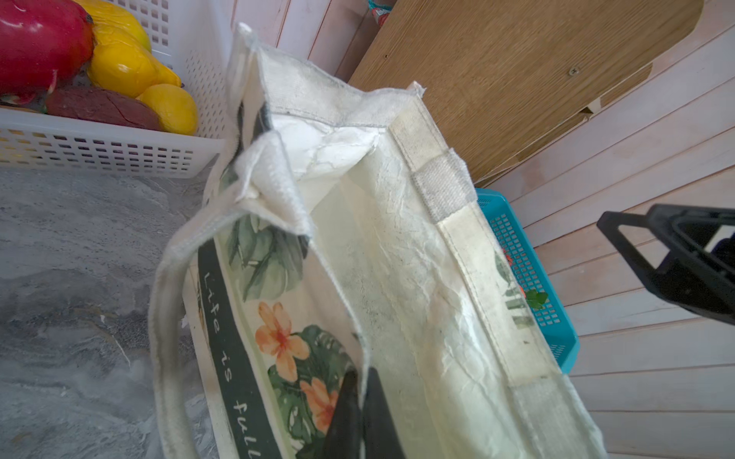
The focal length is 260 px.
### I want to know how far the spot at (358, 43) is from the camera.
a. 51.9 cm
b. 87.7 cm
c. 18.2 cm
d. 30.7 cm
a. 51.9 cm

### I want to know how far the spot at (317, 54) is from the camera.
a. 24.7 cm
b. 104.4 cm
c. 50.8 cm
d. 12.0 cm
c. 50.8 cm

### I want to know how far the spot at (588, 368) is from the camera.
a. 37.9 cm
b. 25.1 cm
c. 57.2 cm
c. 57.2 cm

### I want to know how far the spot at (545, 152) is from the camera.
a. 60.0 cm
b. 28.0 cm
a. 60.0 cm

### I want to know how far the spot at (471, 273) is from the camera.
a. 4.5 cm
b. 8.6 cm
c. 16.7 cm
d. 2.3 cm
c. 16.7 cm

